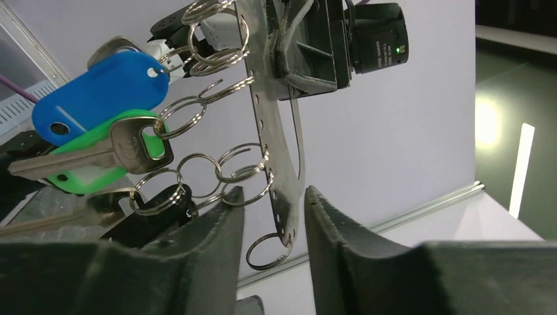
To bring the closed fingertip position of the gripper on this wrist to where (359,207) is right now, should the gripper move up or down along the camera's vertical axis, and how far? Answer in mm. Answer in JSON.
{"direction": "down", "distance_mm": 146}

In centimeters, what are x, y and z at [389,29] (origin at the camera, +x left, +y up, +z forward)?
(-10.7, 12.3, 26.8)

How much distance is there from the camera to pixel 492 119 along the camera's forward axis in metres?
2.414

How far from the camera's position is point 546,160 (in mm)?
2132

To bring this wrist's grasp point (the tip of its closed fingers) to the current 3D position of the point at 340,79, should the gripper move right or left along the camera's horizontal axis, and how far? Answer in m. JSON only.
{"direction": "right", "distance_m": 0.050}

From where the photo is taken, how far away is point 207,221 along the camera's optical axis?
0.315 feet

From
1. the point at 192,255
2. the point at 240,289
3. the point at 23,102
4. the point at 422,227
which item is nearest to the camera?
the point at 192,255

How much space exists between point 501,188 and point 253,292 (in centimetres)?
246.5

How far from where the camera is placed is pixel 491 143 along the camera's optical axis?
2.432 metres

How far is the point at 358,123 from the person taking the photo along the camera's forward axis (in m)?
0.783

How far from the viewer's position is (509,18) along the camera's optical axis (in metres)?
2.552

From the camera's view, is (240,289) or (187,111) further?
(240,289)

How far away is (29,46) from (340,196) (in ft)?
2.769

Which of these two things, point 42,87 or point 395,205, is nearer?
point 42,87

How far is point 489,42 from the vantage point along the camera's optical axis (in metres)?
2.552

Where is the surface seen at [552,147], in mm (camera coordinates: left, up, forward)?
(-2047, 78, 2099)

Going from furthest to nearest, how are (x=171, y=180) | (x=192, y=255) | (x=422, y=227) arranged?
(x=422, y=227), (x=171, y=180), (x=192, y=255)

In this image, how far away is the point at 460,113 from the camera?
81.7 cm

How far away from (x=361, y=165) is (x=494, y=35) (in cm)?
264.0

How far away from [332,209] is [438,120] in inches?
33.29

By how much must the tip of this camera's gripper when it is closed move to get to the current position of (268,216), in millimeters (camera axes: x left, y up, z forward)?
(27, -169, 763)

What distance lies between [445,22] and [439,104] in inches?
8.52

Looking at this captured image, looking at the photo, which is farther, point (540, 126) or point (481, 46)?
point (481, 46)

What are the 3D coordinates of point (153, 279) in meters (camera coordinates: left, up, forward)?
(0.021, -0.020, 0.047)

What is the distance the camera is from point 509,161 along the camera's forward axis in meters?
2.341

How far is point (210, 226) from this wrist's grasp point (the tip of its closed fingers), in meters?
0.062

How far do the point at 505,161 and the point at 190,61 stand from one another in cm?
280.6
